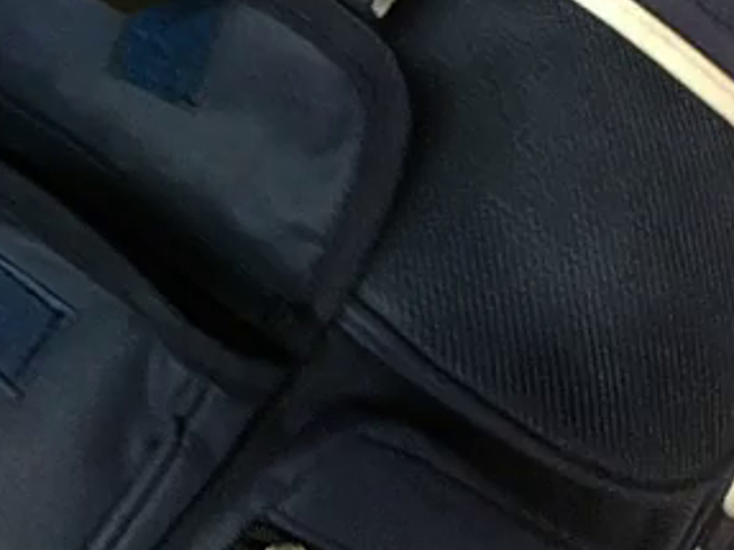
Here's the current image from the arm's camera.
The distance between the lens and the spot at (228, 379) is 20.9 cm.
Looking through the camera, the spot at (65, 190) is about 21.4 cm away.
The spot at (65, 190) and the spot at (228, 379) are 6.4 cm apart.
